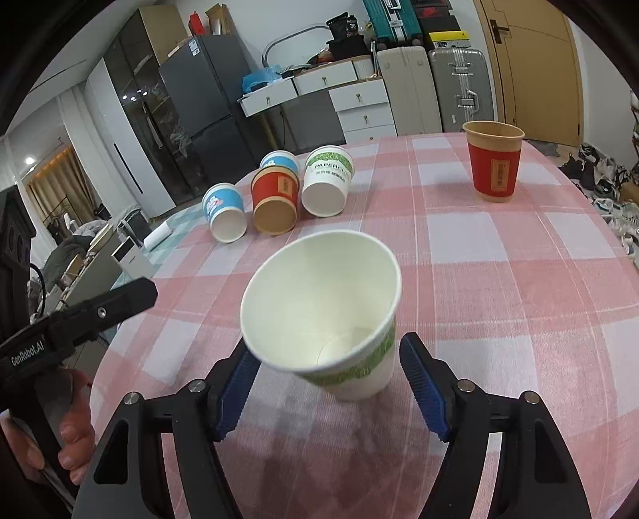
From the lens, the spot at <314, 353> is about 15 centimetres away.
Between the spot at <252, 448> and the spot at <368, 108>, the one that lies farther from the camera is the spot at <368, 108>.
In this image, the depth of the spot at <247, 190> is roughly 50 centimetres.
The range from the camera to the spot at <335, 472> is 11 centimetres.
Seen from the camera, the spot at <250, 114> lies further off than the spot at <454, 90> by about 41 centimetres.
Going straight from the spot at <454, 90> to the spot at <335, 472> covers 167 centimetres.
